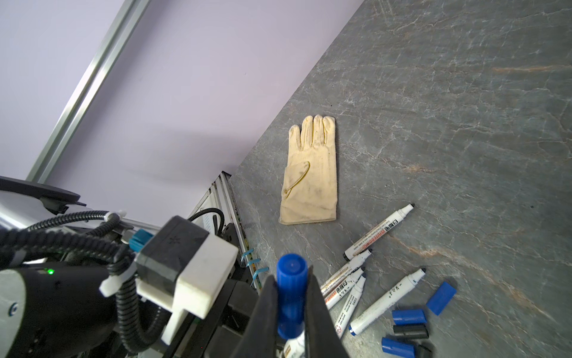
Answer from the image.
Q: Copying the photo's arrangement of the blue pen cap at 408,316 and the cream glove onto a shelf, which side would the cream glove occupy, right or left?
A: left
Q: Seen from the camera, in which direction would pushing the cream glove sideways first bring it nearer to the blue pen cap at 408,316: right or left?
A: right
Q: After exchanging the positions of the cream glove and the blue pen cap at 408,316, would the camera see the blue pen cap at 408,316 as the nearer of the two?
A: no
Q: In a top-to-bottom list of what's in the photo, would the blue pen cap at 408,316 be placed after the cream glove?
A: yes
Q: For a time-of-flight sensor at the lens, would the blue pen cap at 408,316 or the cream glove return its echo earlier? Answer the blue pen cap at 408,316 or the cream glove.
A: the blue pen cap
